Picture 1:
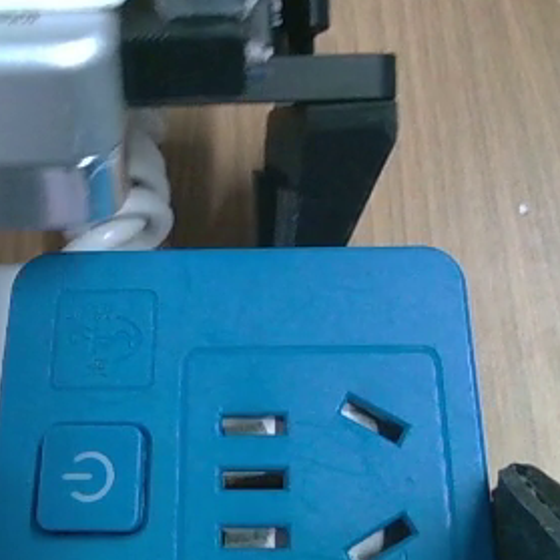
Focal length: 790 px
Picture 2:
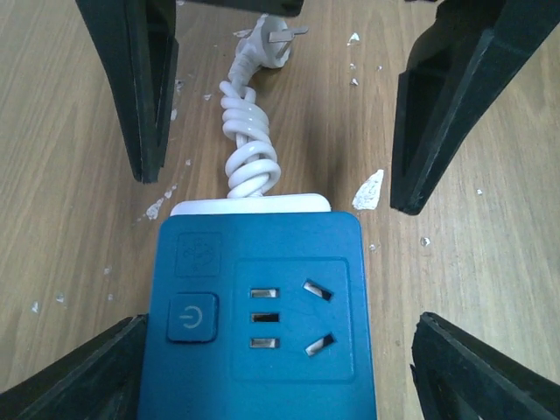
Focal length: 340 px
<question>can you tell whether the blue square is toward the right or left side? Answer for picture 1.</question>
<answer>Left.</answer>
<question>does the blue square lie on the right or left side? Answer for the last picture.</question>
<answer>Left.</answer>
